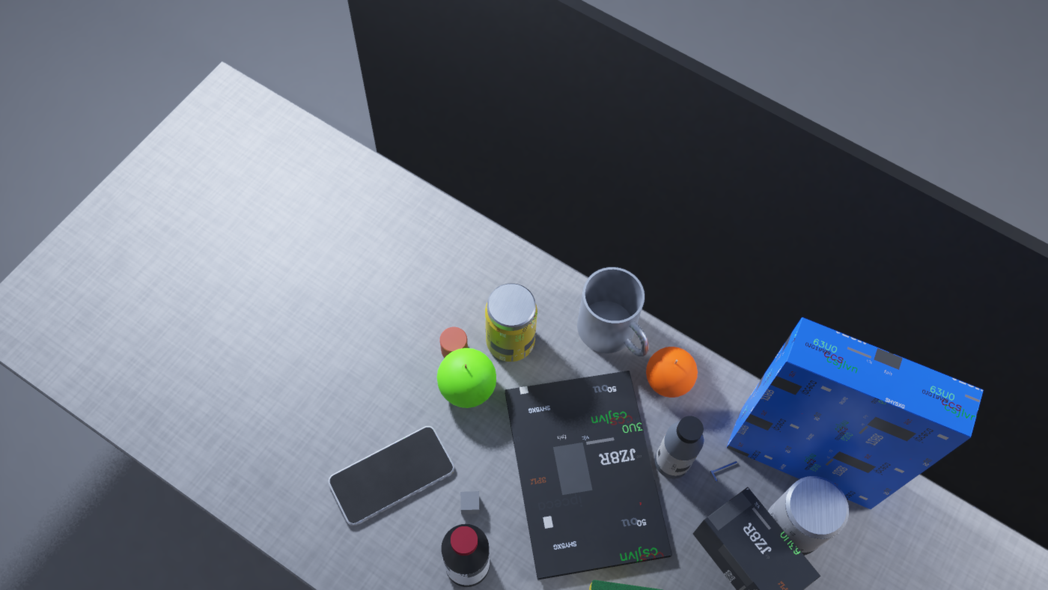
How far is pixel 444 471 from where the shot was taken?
1.29m

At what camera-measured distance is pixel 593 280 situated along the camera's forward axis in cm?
133.1

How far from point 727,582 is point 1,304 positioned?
103.6 cm

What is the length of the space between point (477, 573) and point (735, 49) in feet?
5.34

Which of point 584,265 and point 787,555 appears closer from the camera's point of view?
point 787,555

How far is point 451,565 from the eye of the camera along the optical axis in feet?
3.77

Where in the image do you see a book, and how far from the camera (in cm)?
(585,475), 129.2 cm

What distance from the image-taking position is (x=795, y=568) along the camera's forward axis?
1.18 meters

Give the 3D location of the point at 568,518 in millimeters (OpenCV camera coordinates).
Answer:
(56, 280, 1268)

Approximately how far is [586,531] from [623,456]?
0.359 feet

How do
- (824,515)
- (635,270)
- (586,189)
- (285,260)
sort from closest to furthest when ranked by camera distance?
(824,515), (285,260), (586,189), (635,270)

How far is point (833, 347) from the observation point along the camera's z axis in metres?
1.06

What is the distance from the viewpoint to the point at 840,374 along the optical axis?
1045 mm

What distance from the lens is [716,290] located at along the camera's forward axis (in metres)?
1.87

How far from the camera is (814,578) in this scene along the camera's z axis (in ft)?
3.87

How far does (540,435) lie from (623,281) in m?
0.23

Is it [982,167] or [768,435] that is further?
[982,167]

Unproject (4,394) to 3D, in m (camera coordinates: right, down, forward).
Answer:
(-1.023, 0.195, 1.995)
